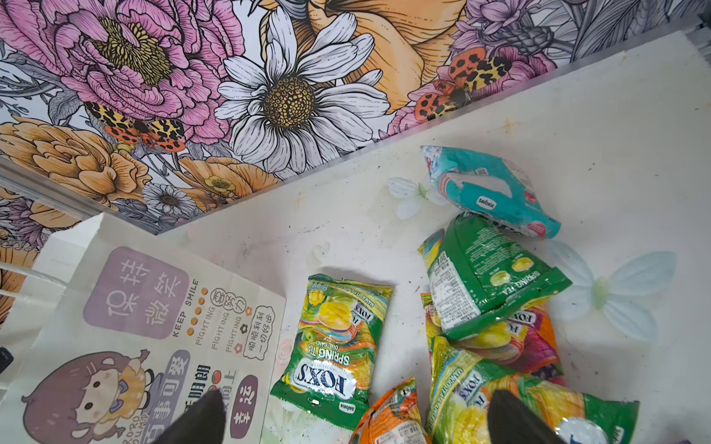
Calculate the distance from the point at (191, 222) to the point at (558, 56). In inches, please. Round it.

32 in

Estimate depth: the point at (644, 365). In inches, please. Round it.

10 in

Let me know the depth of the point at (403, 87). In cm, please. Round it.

48 cm

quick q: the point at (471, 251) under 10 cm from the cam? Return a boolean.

false

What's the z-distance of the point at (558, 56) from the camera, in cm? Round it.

44 cm

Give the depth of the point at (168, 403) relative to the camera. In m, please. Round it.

0.30 m

